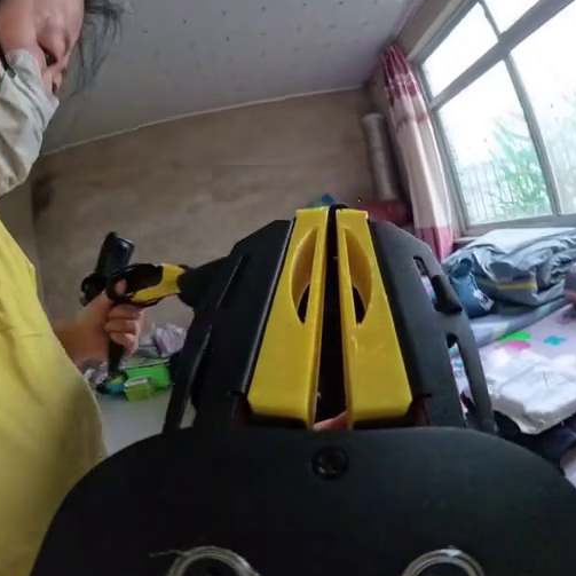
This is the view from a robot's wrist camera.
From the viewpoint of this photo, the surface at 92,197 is 3.4 meters away.
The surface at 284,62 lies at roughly 2.6 meters from the camera.
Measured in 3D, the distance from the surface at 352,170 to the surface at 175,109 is 2.2 meters.
